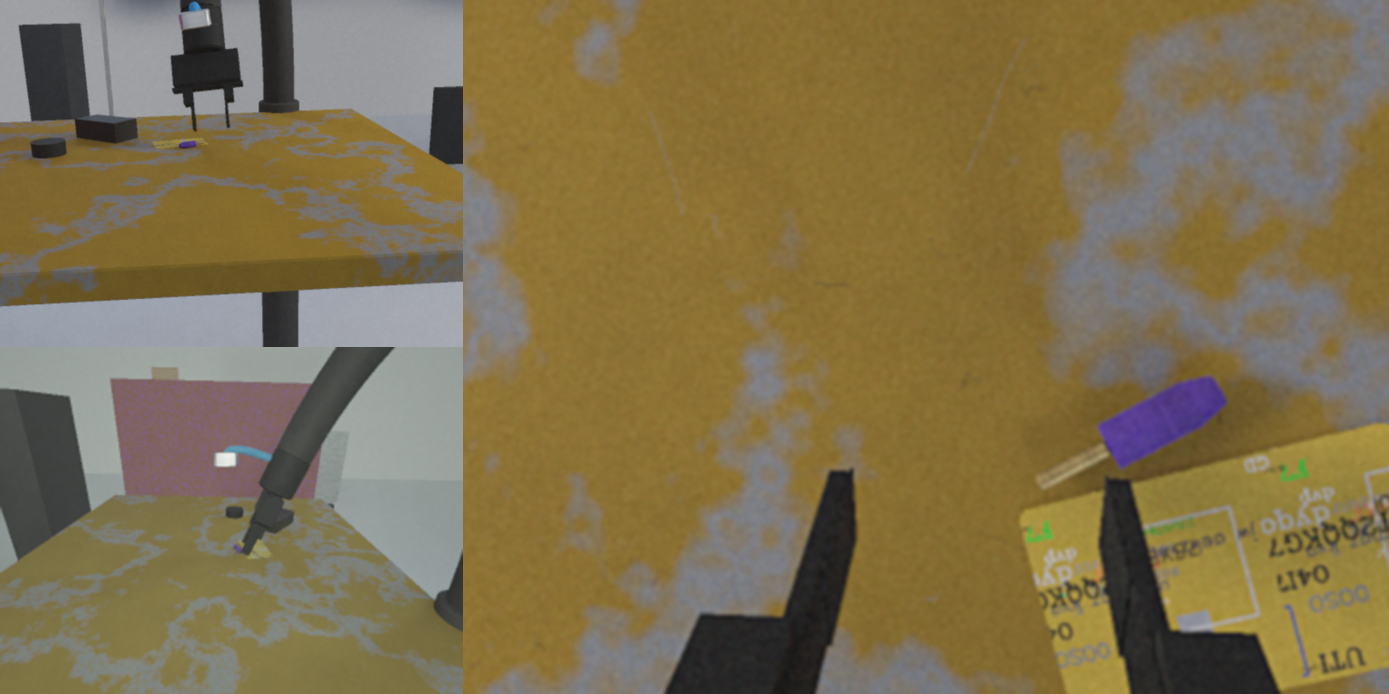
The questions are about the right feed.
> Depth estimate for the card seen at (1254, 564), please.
17.5 centimetres
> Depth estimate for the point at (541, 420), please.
20.1 centimetres
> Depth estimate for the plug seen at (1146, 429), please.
16.8 centimetres
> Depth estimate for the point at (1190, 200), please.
17.4 centimetres
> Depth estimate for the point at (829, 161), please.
18.7 centimetres
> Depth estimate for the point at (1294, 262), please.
17.1 centimetres
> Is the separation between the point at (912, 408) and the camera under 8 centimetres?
nope
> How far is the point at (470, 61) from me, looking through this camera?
20.0 centimetres
